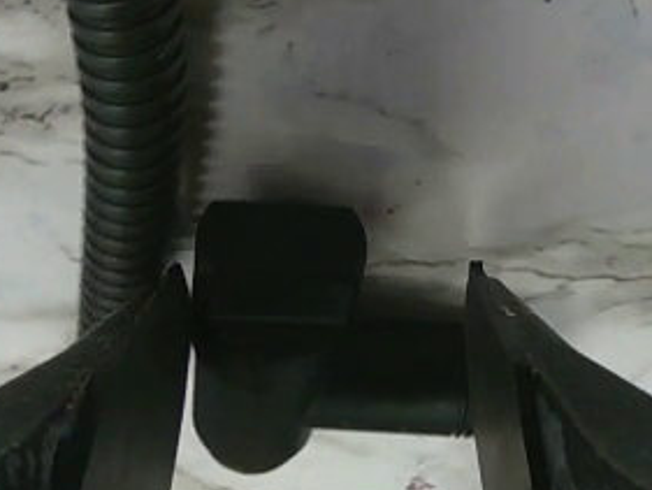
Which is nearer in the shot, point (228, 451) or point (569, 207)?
point (569, 207)

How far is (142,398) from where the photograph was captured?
0.12m

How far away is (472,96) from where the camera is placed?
0.13 meters

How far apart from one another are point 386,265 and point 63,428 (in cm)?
8.0

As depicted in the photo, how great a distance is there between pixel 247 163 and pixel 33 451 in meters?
0.07

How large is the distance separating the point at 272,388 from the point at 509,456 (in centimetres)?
5.0

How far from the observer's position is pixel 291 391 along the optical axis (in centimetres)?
14.7

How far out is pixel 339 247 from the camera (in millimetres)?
139

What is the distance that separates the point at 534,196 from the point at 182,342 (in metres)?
0.06

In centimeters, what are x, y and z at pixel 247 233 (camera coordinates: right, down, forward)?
(-1.2, -0.2, 14.0)

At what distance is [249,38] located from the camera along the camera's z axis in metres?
0.12

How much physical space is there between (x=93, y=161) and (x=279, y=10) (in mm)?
34

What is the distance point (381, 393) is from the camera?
0.16 metres

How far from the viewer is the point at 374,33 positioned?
12.0 cm

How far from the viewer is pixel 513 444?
4.01 inches

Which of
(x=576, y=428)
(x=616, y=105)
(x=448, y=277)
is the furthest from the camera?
(x=448, y=277)

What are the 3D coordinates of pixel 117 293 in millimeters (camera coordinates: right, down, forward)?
(-33, 8, 148)

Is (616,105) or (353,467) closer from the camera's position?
(616,105)

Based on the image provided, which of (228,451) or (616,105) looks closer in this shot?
(616,105)

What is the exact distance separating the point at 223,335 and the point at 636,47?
72mm

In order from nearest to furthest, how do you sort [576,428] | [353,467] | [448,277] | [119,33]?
[576,428] < [119,33] < [448,277] < [353,467]

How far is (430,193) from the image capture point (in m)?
0.14

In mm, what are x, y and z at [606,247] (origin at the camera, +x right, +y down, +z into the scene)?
(48, 0, 153)
